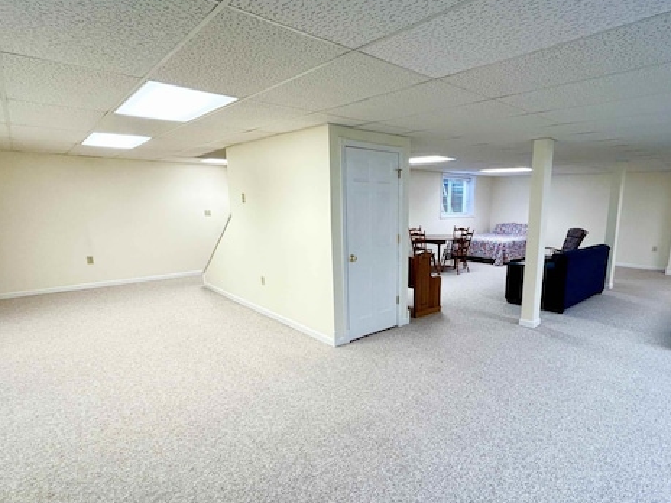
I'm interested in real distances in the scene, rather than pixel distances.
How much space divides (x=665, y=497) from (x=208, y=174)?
25.3ft

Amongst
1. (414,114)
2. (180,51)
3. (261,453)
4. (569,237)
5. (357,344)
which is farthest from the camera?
(569,237)

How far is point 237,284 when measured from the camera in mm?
5690

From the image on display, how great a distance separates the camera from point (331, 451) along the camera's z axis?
2.21 meters

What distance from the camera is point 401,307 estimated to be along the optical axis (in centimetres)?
434

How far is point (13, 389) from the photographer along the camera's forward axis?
327 centimetres

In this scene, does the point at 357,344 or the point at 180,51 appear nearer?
the point at 180,51

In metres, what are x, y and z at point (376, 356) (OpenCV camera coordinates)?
(0.41, 1.01, 3.53)

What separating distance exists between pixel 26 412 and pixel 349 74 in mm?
3141

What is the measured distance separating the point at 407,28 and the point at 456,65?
51cm

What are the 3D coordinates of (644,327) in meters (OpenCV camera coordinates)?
(3.60, 0.88, 3.94)

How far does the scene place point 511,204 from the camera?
10.1 m

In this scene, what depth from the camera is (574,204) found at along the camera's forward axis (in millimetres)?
8584

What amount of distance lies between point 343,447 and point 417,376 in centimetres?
106

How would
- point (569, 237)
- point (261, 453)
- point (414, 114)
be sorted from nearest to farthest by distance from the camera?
point (261, 453) → point (414, 114) → point (569, 237)

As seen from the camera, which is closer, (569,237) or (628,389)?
(628,389)

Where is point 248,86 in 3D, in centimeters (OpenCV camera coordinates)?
(-49, -96, 241)

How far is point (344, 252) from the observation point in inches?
149

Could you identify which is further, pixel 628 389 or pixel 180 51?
pixel 628 389

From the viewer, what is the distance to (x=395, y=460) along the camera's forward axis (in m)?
2.07

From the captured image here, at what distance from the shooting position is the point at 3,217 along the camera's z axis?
241 inches

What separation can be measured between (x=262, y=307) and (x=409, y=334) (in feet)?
6.69

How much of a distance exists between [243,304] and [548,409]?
4.14m
